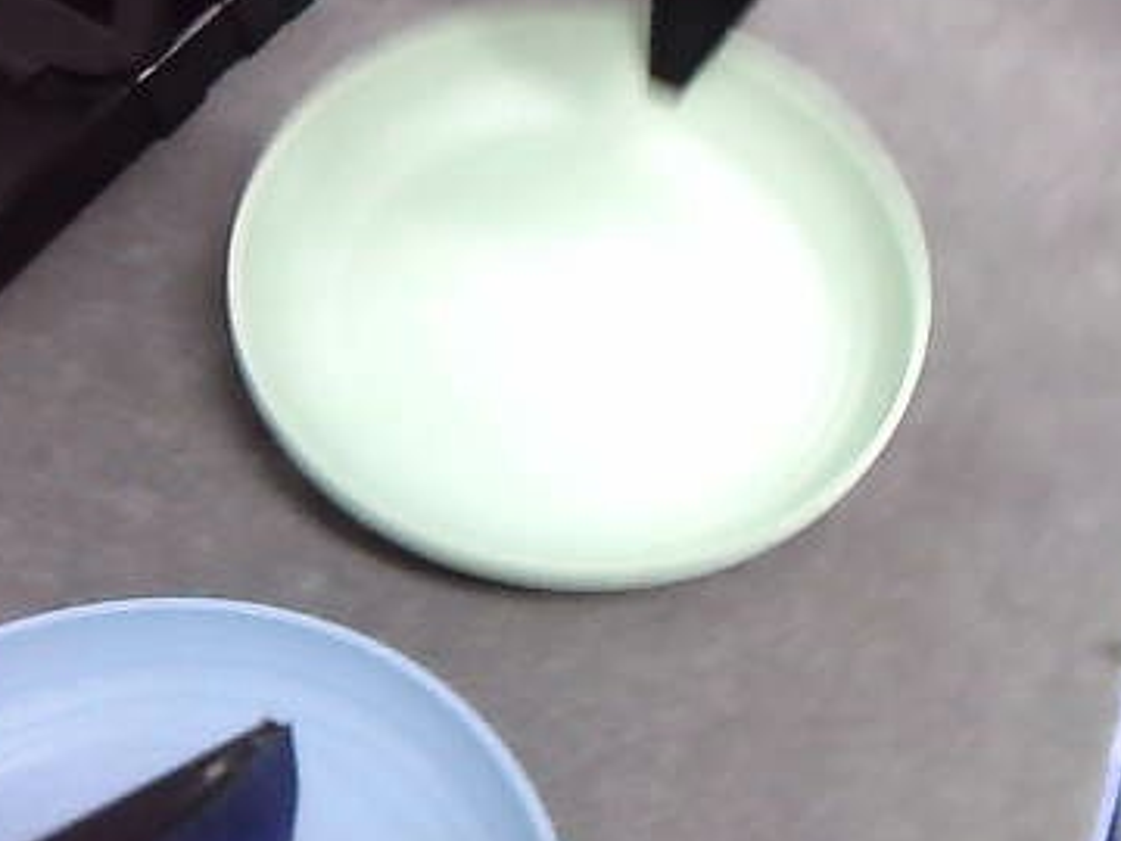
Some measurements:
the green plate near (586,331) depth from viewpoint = 447 mm
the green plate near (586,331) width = 211 mm
